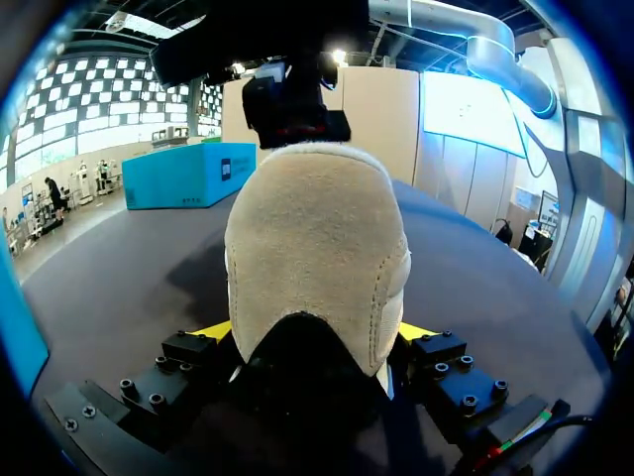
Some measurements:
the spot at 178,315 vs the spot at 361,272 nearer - The spot at 361,272
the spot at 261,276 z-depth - 2.8in
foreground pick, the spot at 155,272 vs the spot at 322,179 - The spot at 322,179
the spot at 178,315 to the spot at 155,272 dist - 3.5in
